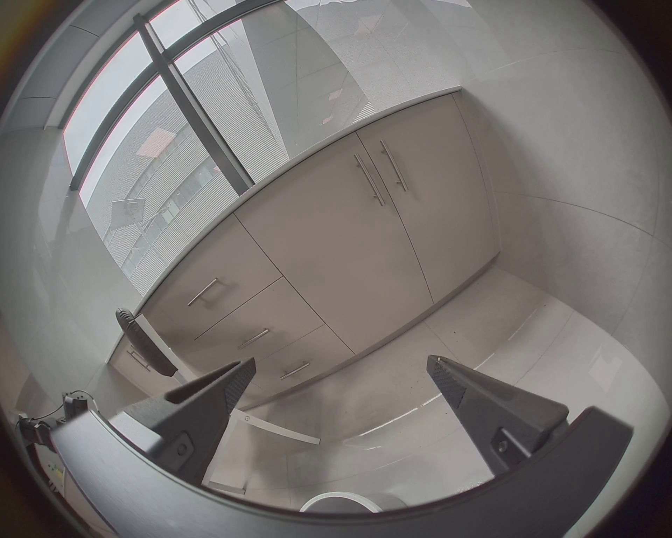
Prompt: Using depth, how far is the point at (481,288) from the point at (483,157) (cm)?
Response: 55.4 cm

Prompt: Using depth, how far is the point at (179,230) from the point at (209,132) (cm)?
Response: 51.9 cm

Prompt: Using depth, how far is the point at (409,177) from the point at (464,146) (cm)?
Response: 24.8 cm

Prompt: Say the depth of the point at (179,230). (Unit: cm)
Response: 76.4 cm

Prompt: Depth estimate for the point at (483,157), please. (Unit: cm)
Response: 45.1 cm

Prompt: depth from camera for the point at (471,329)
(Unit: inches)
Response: 23.2 in

